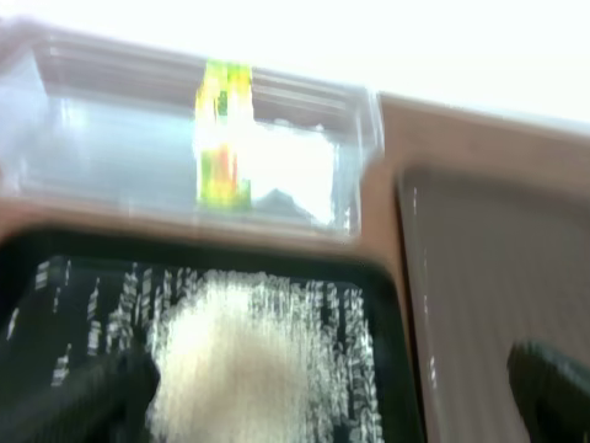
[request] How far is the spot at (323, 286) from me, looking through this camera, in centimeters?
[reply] Approximately 32.1 cm.
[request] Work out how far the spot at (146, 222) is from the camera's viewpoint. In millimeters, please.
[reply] That's 350 mm.
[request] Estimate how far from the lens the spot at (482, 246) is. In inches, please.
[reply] That's 15.4 in.
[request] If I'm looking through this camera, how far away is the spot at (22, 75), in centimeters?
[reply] About 37.0 cm from the camera.
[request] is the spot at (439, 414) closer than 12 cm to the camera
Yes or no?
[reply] No.
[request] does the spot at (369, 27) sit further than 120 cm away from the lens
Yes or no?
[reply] No.
